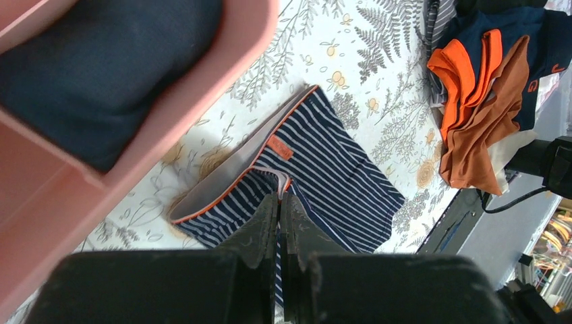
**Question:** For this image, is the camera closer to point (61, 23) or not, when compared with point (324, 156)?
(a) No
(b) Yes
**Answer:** b

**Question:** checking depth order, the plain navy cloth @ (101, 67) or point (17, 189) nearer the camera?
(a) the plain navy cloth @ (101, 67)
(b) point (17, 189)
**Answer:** a

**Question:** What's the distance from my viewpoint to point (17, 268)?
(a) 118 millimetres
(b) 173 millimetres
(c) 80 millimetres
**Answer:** a

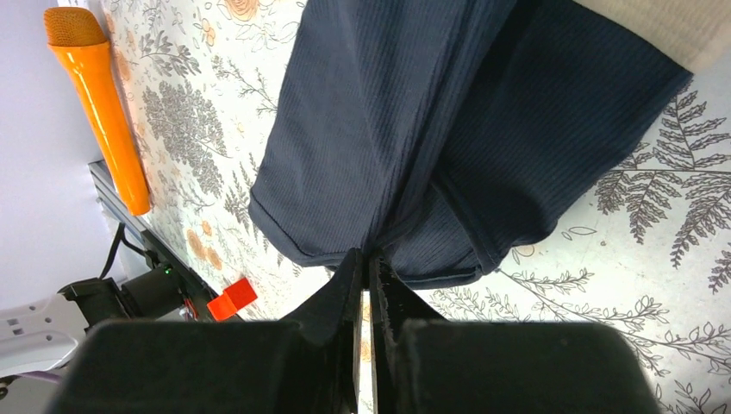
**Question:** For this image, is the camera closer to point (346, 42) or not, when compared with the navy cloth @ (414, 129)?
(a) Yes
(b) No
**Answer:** b

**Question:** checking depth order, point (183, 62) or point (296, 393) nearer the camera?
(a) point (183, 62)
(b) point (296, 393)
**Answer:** b

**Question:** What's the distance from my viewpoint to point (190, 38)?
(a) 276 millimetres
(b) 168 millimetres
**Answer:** a

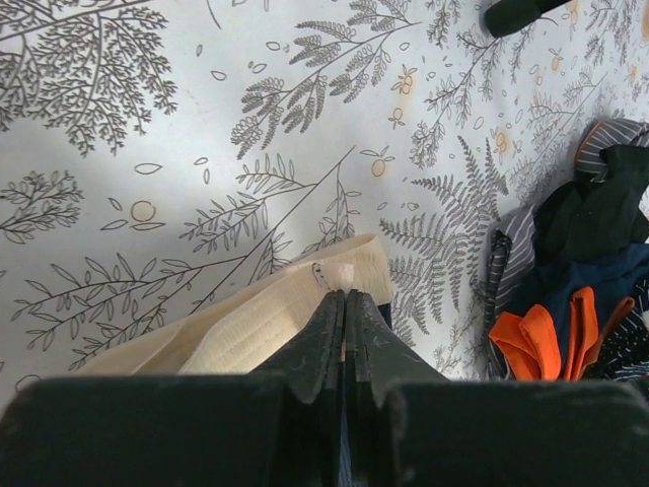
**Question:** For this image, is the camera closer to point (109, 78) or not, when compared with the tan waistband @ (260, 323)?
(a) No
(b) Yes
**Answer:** b

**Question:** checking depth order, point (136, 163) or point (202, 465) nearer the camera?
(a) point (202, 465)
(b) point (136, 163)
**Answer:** a

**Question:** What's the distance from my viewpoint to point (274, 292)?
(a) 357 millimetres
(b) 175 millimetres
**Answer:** b

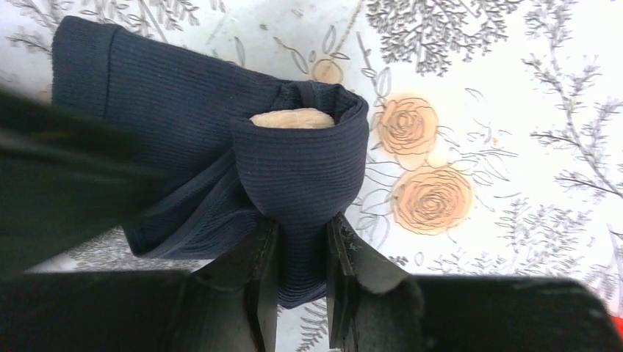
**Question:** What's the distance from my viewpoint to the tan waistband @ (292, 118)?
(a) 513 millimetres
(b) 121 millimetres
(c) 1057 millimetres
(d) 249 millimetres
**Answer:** b

